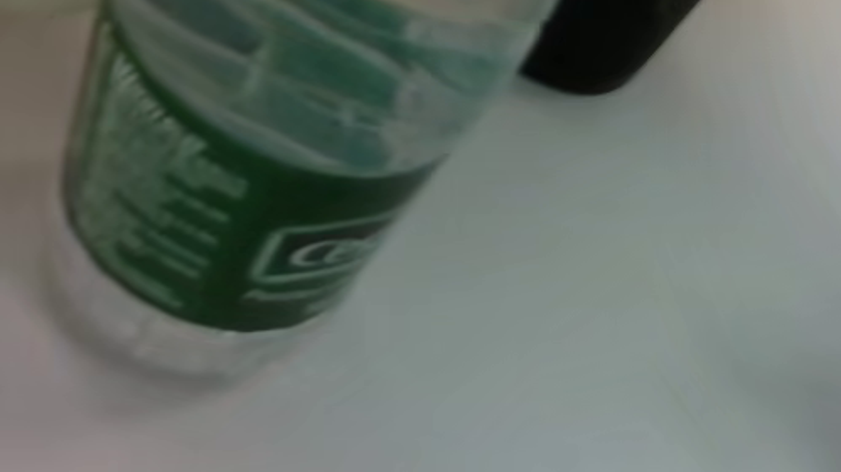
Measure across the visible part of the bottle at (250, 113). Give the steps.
True size ≈ 5.9 cm
Edge pixels: (82, 77), (446, 156)
Apparent size = √((446 - 82)² + (156 - 77)²) = 372 px
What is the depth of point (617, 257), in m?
0.291
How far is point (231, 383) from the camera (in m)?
0.217
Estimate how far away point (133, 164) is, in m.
0.159
